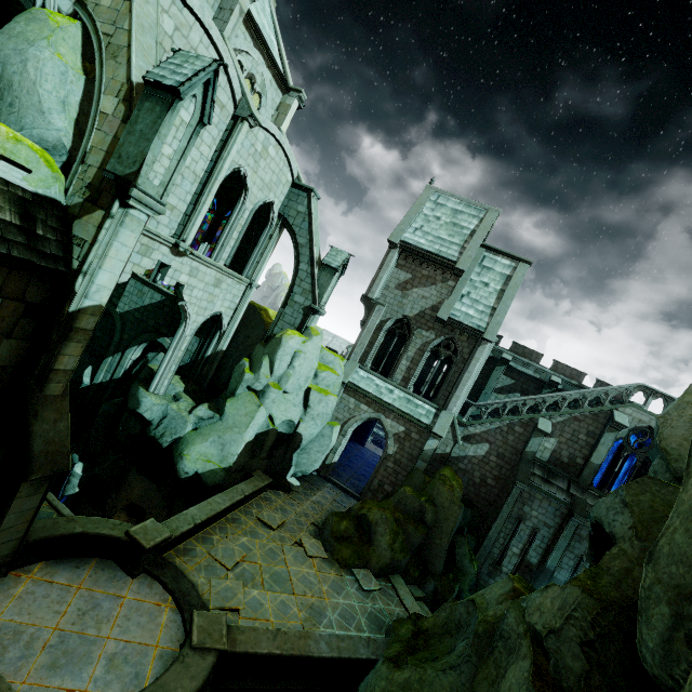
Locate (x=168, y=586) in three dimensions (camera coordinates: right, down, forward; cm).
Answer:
(-516, 697, 1003)

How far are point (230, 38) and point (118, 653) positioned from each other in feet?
72.8

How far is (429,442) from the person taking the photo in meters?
20.8

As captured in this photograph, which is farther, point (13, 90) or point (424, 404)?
point (424, 404)

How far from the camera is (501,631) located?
24.7ft

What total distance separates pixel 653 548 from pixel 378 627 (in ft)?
35.5

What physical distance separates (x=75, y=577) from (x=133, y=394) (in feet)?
33.6

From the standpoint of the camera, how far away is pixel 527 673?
6.07 metres

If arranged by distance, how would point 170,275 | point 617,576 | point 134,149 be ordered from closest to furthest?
point 617,576
point 134,149
point 170,275

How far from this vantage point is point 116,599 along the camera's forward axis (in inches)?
359

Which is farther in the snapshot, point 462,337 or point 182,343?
point 462,337

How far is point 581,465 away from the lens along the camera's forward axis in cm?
2014

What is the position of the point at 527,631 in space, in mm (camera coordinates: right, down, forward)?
(3637, 5744, 6949)

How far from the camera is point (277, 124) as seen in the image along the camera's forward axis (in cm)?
2081

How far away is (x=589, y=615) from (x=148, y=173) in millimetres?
12414

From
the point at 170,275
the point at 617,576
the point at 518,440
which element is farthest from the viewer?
the point at 518,440

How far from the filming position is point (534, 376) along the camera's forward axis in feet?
76.4

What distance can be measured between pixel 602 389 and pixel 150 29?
2519 centimetres

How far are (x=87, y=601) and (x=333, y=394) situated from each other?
13.8 meters

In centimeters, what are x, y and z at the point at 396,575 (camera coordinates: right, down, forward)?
(230, 1051, 1583)

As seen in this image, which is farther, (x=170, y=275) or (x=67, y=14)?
(x=170, y=275)

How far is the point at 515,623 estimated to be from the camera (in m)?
7.34

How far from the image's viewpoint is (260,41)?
58.7 feet
